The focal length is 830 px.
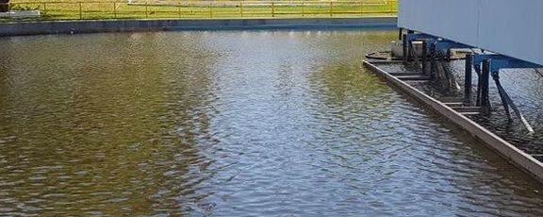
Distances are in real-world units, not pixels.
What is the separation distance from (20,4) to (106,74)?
3355 centimetres

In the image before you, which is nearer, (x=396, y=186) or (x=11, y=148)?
(x=396, y=186)

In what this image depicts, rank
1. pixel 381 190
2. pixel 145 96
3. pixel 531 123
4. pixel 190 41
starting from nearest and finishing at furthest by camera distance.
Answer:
pixel 381 190 → pixel 531 123 → pixel 145 96 → pixel 190 41

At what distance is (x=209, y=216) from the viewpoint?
1093cm

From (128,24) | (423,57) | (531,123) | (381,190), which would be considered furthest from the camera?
(128,24)

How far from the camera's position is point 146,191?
12.3 metres

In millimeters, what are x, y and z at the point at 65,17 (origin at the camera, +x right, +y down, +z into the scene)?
(-12762, -5667, 53472)

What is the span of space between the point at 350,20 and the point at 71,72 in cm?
2807

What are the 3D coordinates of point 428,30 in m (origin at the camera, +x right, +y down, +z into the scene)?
(4.72, -2.35, 24.78)

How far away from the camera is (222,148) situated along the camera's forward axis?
15.2 m

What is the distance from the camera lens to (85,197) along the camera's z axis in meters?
12.0

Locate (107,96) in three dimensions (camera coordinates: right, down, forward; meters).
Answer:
(-4.20, -0.30, 22.03)

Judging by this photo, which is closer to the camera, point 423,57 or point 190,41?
point 423,57

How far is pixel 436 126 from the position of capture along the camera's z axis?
17290 mm

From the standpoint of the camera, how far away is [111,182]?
12.8 m

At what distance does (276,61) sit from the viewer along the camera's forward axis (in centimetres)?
3072

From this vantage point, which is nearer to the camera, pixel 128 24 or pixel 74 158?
pixel 74 158

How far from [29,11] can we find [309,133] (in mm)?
40393

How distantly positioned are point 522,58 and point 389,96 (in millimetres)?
7476

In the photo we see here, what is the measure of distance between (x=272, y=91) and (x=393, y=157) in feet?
28.2

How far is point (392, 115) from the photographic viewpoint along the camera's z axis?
18851mm

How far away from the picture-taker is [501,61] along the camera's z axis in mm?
16767

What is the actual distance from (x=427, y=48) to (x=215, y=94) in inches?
334
